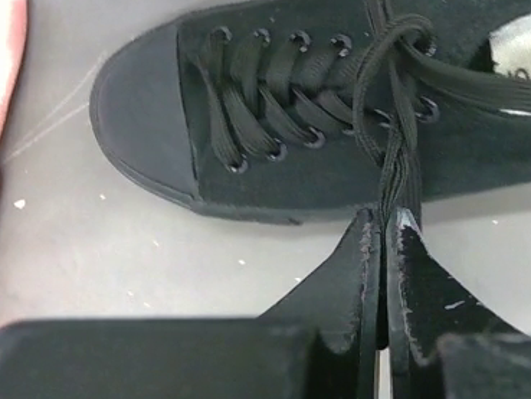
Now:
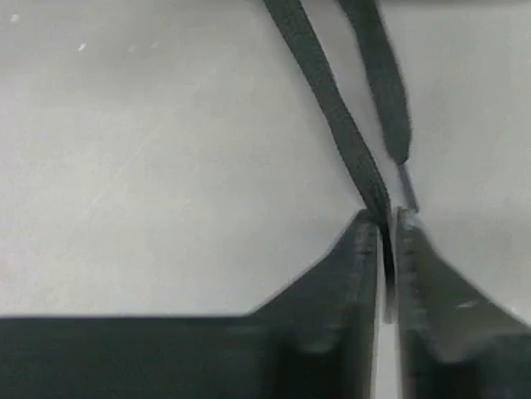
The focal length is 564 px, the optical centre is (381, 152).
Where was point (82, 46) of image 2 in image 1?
[297, 279]
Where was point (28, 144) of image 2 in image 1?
hidden
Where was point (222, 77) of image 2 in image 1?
hidden
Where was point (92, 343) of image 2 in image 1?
on the gripper
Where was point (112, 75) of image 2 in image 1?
hidden
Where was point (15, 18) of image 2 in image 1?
[240, 261]
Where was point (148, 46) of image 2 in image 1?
hidden
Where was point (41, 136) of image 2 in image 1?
hidden
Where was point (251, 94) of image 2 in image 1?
hidden
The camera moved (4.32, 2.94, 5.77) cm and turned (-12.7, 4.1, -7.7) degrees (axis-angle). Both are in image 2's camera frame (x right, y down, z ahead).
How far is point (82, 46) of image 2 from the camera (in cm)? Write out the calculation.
Same point in image 1: (297, 279)
Lens distortion: small
Without the rotation = (297, 279) rotated by (12.7, -4.1, 7.7) degrees = (250, 138)
Disparity in x = 250 - 82 = 168 px
Pixels from centre = 250 - 381 = -131 px
Depth = (focal length * move right - pixels from centre * move ahead) / disparity = (564 * 4.32 - (-131) * 5.77) / 168 = (2436.48 - (-755.87)) / 168 = 3192.35 / 168 = 19.0 cm
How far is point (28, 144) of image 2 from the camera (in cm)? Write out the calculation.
Same point in image 1: hidden, so can't triangulate
Depth by eye ≈ 19.9 cm
